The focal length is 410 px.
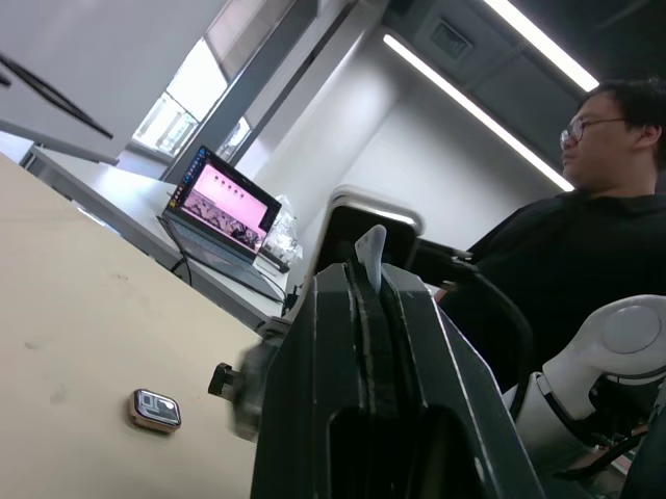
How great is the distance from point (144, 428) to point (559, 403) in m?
0.297

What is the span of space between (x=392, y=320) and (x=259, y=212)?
4.742ft

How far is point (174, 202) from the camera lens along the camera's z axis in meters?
1.222

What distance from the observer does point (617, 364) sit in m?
0.271

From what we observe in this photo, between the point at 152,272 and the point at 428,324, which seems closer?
the point at 428,324

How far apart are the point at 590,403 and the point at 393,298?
0.285 metres

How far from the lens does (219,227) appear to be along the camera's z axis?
1.354 meters

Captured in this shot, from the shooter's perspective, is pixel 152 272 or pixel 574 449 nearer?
pixel 574 449

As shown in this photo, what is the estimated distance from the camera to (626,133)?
0.879 m

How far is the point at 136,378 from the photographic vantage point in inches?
13.20

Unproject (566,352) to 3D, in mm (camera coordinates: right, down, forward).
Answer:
(180, 79, 307)

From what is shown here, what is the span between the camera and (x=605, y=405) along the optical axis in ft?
0.906

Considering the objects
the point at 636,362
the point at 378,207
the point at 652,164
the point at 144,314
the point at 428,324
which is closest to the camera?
the point at 428,324

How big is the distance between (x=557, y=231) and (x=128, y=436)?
91.0 cm

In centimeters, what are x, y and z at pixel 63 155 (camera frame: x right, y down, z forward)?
(-72.0, -25.6, 109.0)

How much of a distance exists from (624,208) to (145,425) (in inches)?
38.53

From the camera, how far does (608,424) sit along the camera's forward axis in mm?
274

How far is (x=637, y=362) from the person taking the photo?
264mm

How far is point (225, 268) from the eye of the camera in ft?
3.760

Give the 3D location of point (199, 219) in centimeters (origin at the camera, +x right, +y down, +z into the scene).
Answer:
(-41.8, -9.5, 129.5)

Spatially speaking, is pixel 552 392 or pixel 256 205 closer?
pixel 552 392

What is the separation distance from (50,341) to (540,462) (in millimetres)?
371

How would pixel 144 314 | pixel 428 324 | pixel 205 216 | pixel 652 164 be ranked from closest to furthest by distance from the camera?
pixel 428 324 → pixel 144 314 → pixel 652 164 → pixel 205 216
